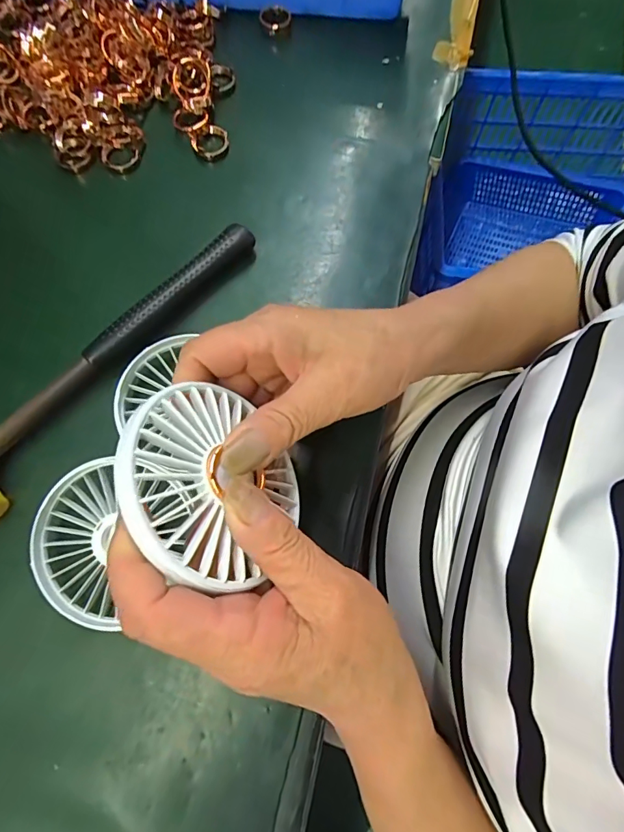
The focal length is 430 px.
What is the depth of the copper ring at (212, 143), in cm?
32.3
